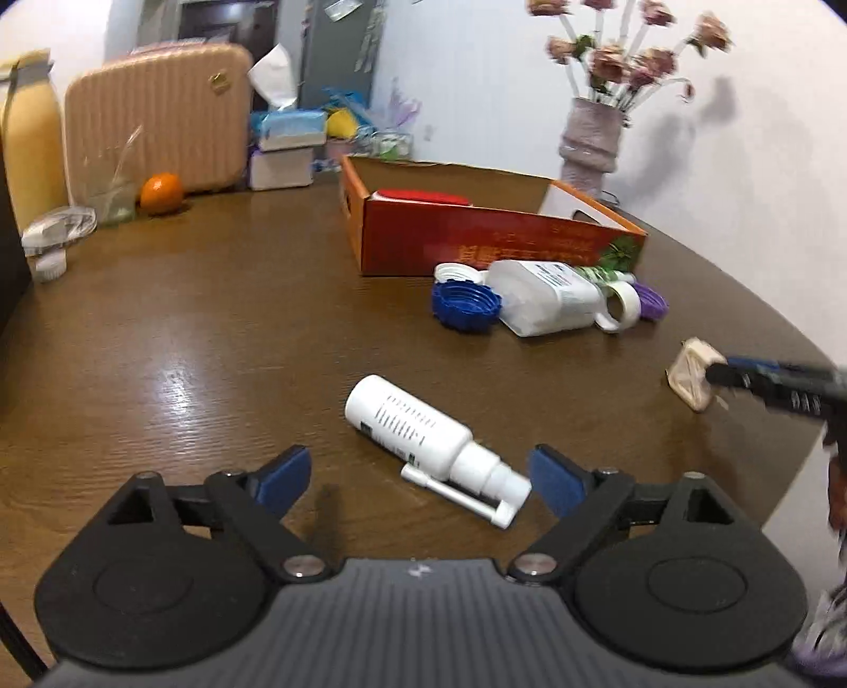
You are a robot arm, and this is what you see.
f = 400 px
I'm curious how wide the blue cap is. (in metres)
~0.051 m
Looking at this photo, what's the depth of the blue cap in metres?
~0.290 m
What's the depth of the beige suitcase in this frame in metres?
~0.390 m
